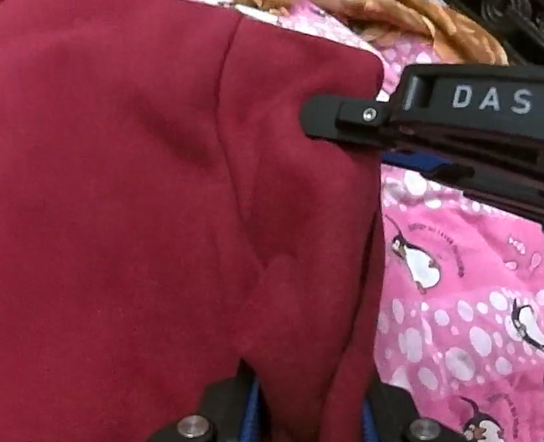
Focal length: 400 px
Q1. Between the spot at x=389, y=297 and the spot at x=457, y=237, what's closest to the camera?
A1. the spot at x=389, y=297

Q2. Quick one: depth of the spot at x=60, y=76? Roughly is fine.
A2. roughly 14 centimetres

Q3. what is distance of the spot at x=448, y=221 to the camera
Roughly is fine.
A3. roughly 29 centimetres

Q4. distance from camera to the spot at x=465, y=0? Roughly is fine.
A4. roughly 94 centimetres

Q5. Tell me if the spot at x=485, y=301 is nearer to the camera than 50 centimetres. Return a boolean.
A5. true

